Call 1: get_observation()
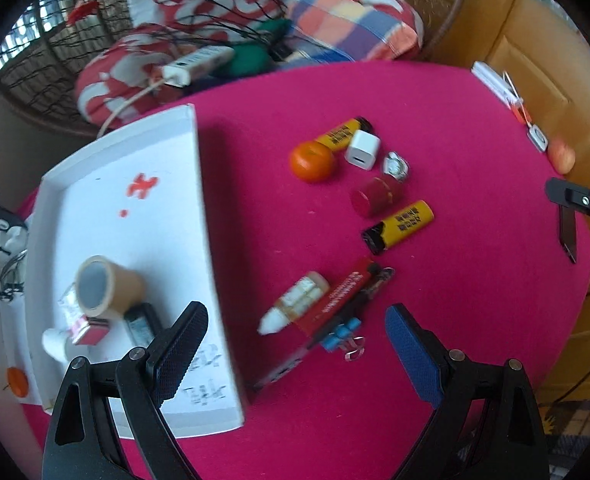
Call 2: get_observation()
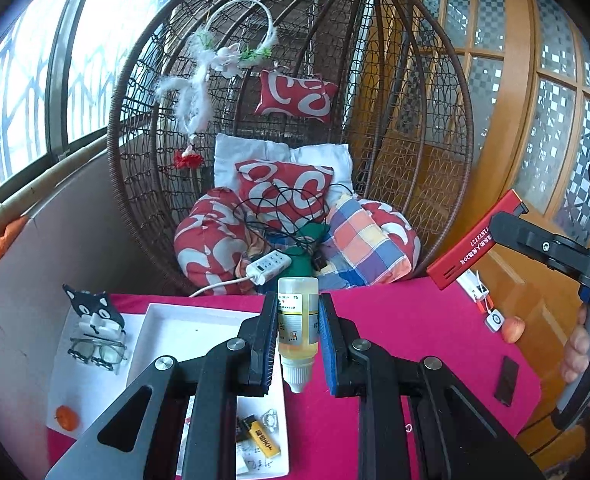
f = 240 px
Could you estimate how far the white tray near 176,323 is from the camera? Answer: 408 millimetres
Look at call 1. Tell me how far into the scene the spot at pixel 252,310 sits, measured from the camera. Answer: 181 millimetres
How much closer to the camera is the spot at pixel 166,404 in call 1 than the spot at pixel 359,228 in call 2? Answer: 592 millimetres
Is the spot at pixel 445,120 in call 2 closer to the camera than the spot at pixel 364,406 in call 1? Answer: No
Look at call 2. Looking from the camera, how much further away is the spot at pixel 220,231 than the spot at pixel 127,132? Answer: 187 millimetres
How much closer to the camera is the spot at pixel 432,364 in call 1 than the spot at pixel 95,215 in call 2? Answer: 401 millimetres
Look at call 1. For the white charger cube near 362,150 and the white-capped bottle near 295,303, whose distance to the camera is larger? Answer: The white charger cube
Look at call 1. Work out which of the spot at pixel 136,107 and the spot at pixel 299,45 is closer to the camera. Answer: The spot at pixel 136,107
